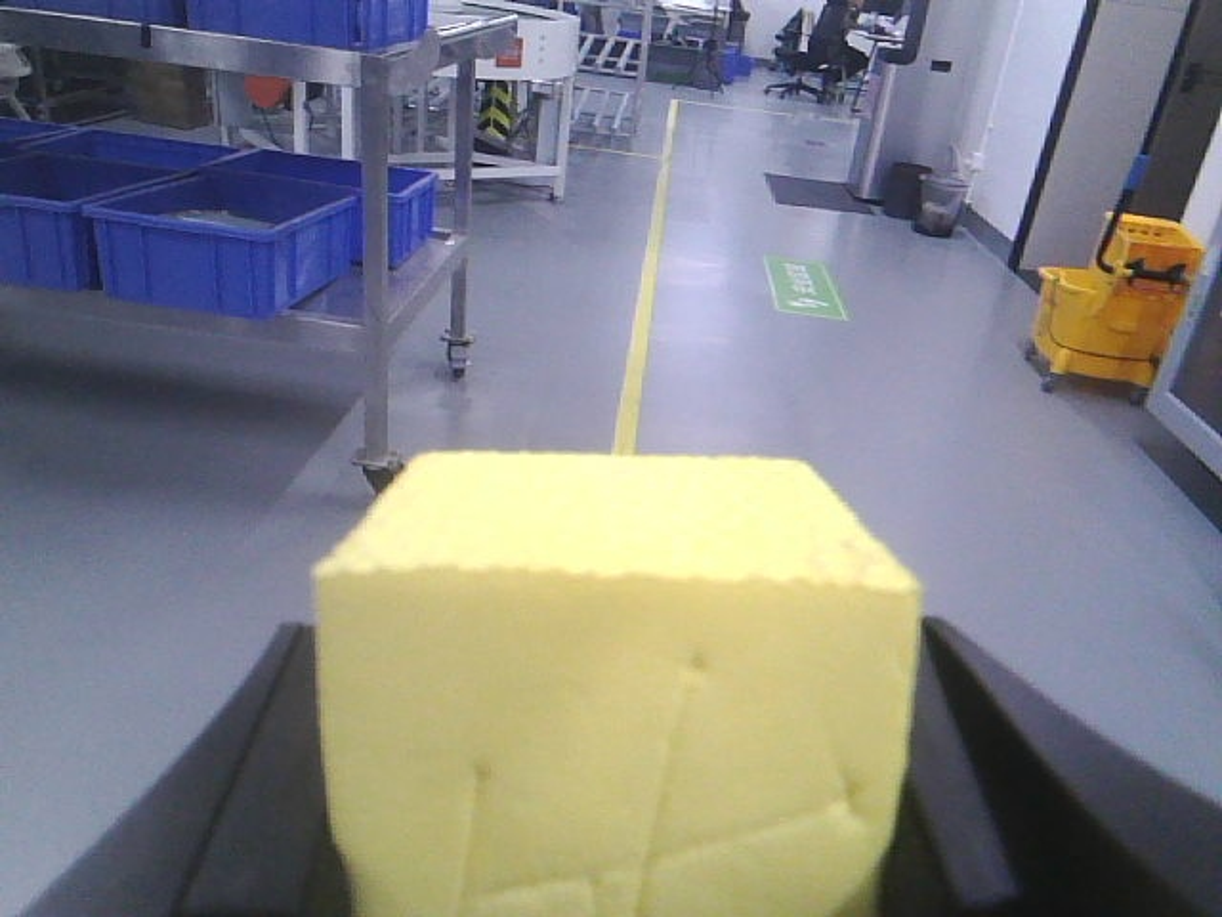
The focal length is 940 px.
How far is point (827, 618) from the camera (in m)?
0.077
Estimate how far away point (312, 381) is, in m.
2.420
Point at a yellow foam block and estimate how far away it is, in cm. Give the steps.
Location: (623, 690)
Edges: (317, 683), (913, 683)
Apparent size = 913 - 317 = 596 px
Physical size ~ 4.9 cm
Depth = focal length * physical size / apparent size = 940 * 4.9 / 596 = 7.7 cm
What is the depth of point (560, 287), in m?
3.279
